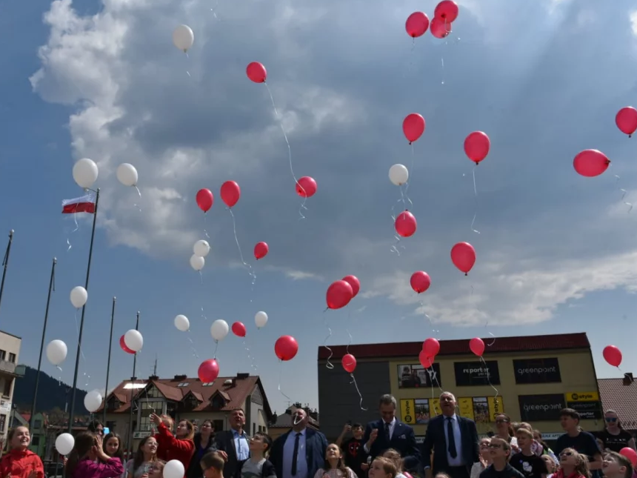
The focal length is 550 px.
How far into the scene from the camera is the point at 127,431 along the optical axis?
1730 inches

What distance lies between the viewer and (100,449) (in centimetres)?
585

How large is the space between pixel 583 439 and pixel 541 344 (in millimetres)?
38335

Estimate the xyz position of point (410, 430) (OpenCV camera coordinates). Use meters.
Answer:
(1.18, 2.47, 7.41)

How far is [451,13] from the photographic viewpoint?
34.7 feet

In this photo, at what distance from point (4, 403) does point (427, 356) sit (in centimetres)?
3902

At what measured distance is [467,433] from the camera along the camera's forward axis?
24.1 ft

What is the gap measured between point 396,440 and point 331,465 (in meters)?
1.19

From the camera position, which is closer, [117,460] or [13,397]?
[117,460]

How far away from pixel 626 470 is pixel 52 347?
1304 centimetres

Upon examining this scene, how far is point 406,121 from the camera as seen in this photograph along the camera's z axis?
11.3 metres

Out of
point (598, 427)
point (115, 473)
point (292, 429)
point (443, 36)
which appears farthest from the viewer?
point (598, 427)

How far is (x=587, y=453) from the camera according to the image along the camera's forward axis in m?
7.35

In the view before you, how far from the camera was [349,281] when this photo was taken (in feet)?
41.2

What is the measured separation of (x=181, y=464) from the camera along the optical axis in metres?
6.30

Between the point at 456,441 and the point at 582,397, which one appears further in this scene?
the point at 582,397

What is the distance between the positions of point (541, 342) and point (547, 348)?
1.81 feet

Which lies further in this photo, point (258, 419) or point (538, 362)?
point (258, 419)

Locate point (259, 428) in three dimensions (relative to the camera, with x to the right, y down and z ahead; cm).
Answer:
(-565, 1787, 5284)

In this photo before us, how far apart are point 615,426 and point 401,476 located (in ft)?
13.5

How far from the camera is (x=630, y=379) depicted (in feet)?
143

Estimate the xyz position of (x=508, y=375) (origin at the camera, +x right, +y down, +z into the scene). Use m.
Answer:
(13.87, 9.98, 42.51)

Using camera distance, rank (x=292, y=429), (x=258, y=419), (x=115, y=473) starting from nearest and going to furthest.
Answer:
(x=115, y=473), (x=292, y=429), (x=258, y=419)
